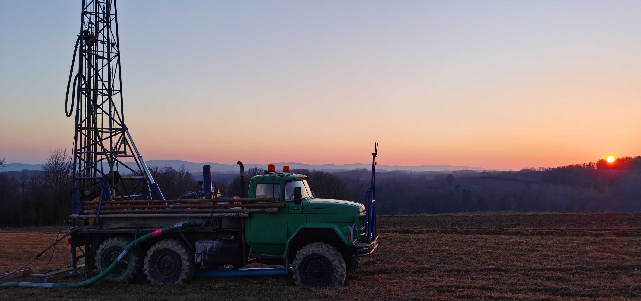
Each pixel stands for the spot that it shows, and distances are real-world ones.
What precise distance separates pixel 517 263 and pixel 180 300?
904cm

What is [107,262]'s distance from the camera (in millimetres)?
10953

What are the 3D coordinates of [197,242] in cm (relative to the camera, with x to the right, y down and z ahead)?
(-308, 230, 1053)

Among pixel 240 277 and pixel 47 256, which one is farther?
pixel 47 256

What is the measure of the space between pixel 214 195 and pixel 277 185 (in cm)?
185

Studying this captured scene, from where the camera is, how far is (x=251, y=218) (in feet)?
34.1

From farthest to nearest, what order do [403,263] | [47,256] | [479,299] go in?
[47,256] → [403,263] → [479,299]

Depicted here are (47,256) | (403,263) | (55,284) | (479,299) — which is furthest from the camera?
(47,256)

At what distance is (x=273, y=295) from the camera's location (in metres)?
9.09

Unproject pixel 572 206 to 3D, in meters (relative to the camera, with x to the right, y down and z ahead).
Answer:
(47.87, 10.64, 79.69)

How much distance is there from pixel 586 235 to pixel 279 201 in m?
14.8

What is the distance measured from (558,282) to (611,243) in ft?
23.9

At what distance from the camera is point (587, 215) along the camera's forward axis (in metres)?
35.2

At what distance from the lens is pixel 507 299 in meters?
8.46

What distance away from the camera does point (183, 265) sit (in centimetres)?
1042

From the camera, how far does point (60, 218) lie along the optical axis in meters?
53.5

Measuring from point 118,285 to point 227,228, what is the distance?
3.04 m

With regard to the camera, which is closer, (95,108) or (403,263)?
(403,263)

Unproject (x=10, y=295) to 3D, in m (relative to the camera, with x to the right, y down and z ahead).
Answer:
(-7.02, 3.28, 9.49)

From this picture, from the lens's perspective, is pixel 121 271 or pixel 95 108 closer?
pixel 121 271

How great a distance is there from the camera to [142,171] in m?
16.4

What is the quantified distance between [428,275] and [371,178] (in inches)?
113

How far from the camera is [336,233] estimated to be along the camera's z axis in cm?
984
